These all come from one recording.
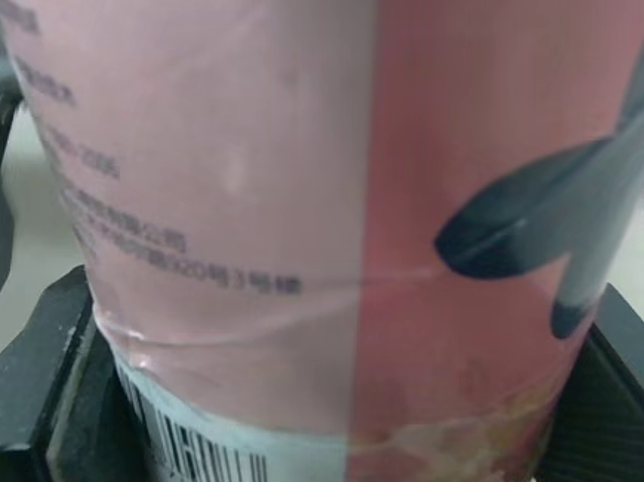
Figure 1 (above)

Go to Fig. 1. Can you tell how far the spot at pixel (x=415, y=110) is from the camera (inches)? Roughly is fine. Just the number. 2
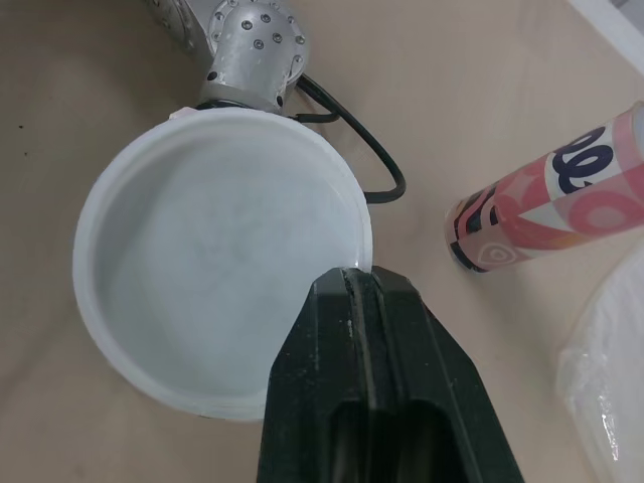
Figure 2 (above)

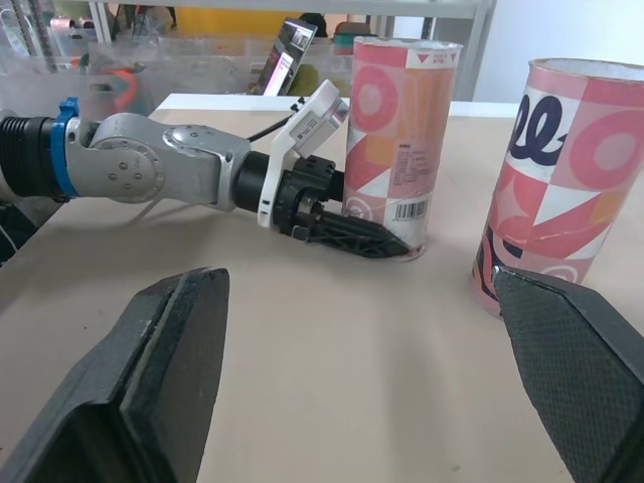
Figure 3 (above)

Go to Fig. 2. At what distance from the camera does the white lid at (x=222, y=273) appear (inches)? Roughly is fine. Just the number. 4
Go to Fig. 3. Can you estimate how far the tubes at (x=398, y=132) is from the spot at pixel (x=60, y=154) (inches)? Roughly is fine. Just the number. 9
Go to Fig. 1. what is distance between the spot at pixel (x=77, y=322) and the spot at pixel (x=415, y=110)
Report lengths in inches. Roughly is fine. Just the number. 2
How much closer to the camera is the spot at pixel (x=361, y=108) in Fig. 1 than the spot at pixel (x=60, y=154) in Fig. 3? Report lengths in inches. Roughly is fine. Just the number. 9
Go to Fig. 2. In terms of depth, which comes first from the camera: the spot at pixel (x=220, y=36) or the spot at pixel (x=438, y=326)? spot at pixel (x=438, y=326)
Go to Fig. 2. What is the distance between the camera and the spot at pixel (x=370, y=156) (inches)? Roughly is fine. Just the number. 12
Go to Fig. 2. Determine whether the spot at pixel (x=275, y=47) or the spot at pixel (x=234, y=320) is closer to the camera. spot at pixel (x=234, y=320)
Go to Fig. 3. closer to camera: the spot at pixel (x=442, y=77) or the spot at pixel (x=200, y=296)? spot at pixel (x=200, y=296)
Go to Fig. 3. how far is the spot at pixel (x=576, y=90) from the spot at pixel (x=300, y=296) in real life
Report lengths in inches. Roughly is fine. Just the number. 7
